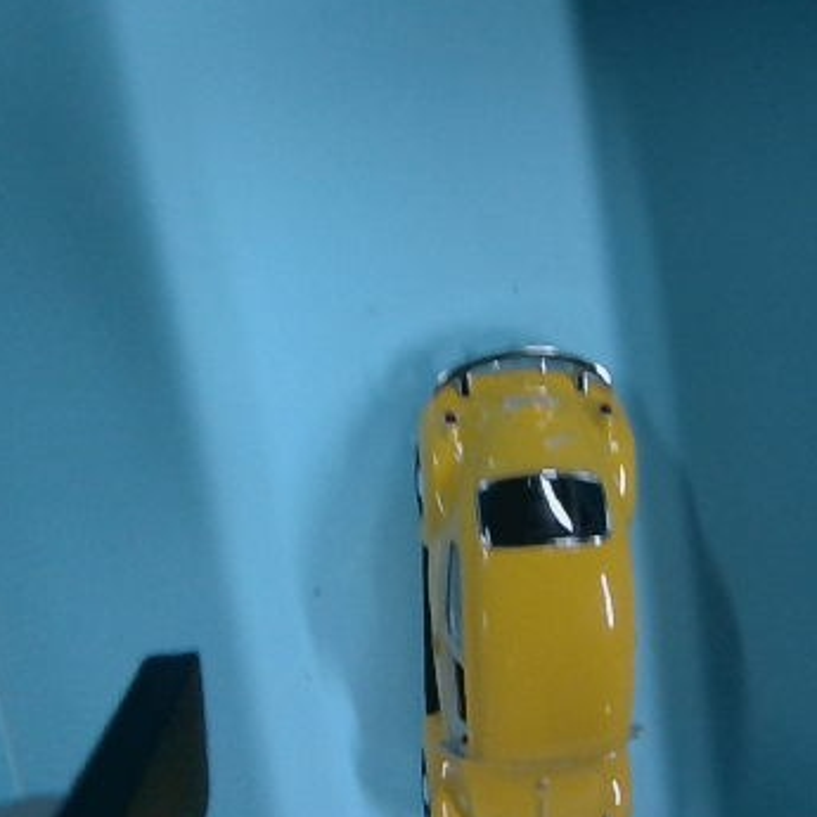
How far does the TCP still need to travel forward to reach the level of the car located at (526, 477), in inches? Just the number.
2.7
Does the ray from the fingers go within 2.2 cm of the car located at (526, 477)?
Yes.
